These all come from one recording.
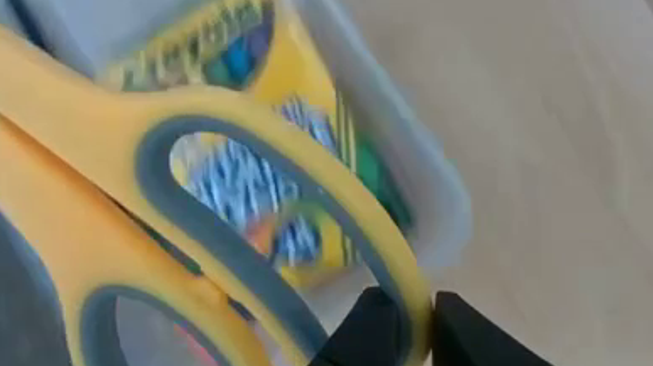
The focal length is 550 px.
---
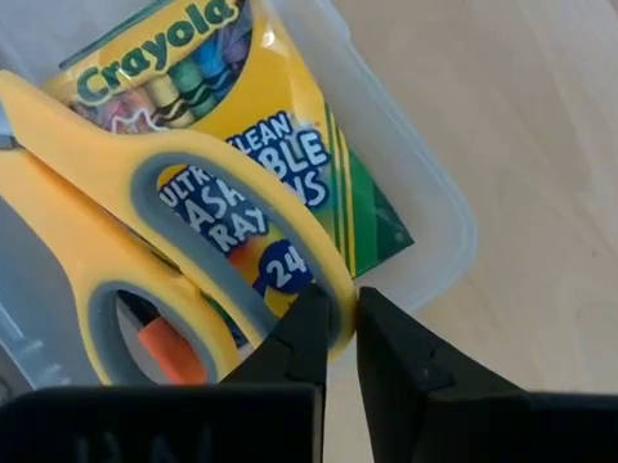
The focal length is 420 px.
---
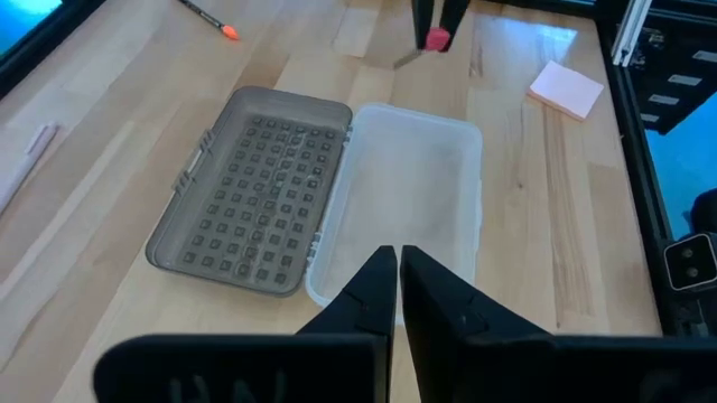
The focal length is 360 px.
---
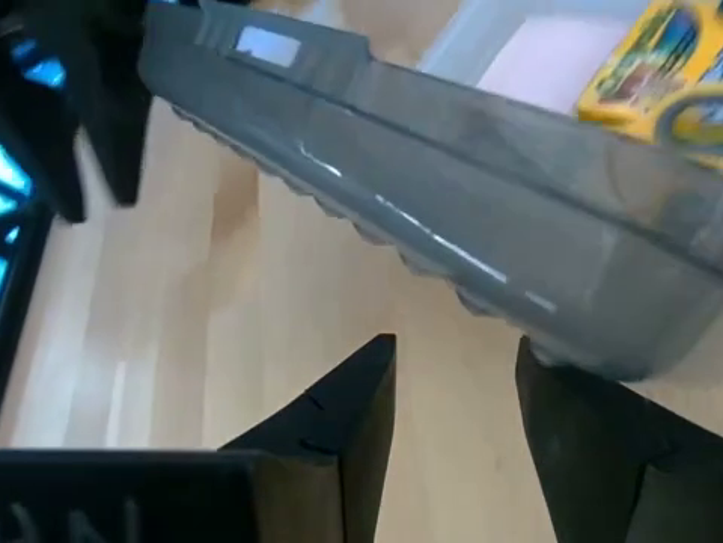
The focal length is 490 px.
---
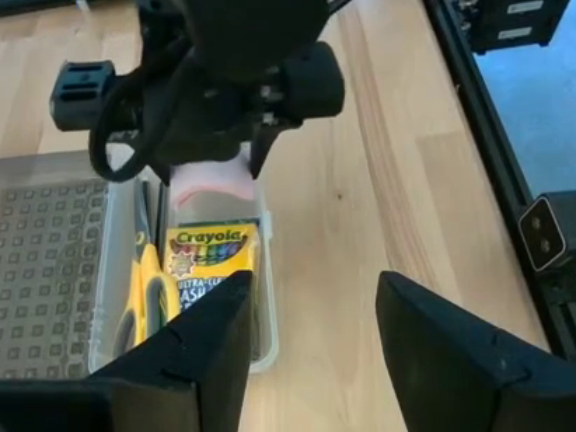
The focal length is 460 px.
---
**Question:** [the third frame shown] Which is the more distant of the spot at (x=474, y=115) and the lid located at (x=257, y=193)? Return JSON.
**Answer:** {"result": "spot at (x=474, y=115)"}

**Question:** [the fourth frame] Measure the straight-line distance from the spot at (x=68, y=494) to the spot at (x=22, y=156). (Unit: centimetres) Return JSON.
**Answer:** {"result_cm": 22.6}

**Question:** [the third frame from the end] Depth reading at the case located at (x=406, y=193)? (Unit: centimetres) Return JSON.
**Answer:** {"result_cm": 37.6}

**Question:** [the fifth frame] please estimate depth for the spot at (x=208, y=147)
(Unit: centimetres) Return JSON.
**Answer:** {"result_cm": 24.7}

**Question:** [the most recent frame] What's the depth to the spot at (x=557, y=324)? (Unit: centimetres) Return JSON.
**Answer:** {"result_cm": 32.1}

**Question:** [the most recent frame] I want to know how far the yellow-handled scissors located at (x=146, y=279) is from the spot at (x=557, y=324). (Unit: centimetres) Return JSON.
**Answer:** {"result_cm": 29.3}

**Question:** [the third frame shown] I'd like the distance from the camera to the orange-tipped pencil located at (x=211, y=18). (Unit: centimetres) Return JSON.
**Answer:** {"result_cm": 50.3}

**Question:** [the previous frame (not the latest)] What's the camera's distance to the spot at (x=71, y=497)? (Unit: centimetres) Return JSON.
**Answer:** {"result_cm": 3.8}

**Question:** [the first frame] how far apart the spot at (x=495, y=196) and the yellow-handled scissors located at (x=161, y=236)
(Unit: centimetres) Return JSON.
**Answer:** {"result_cm": 12.7}

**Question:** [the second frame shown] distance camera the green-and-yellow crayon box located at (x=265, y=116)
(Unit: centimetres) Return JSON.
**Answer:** {"result_cm": 11.3}

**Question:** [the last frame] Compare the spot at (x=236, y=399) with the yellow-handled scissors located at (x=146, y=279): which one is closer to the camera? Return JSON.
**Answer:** {"result": "spot at (x=236, y=399)"}

